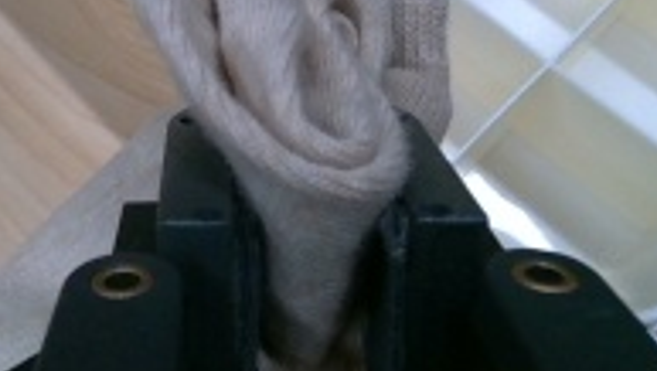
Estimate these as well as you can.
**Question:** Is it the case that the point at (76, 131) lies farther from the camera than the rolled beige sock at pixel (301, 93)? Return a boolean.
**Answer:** True

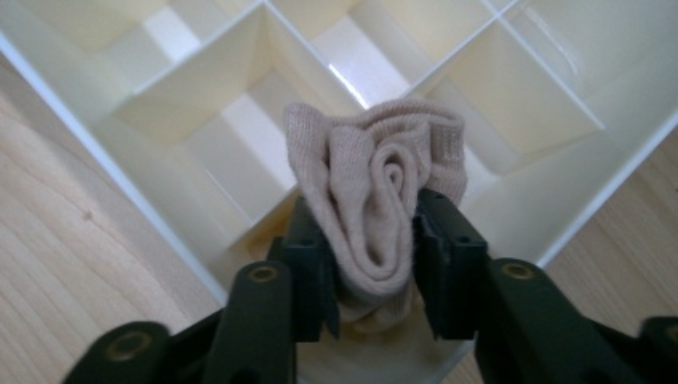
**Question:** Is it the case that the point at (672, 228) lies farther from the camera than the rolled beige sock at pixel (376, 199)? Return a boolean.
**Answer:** True

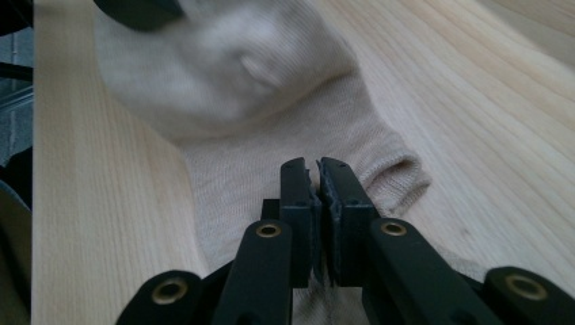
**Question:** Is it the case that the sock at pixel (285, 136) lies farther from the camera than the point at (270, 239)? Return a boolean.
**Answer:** True

